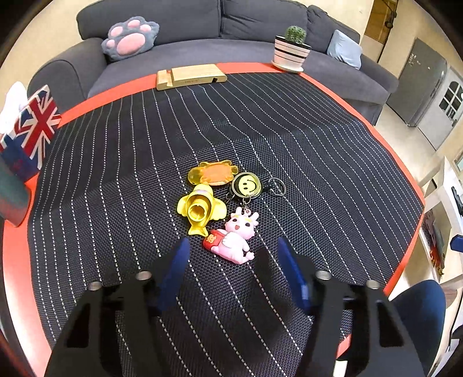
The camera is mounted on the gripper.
### If a fog effect that thickens with distance were added to this image, which of the potted cactus or the smiley-face badge would stay more clearly visible?
The smiley-face badge

### Which way should the wrist shift in the image, left or right, to go from hovering above the potted cactus to hovering above the yellow plastic fish toy?
Left

### If a sheet slid horizontally across the camera's lens and covered the potted cactus before the yellow plastic fish toy, which side did it come in from, left or right?
Right

### Would a student be correct in claiming the camera is closer to the pink rabbit keychain than to the potted cactus?
Yes

### If the photo were flipped upside down, which of the potted cactus or the yellow plastic fish toy would end up nearer the top edge?
The yellow plastic fish toy

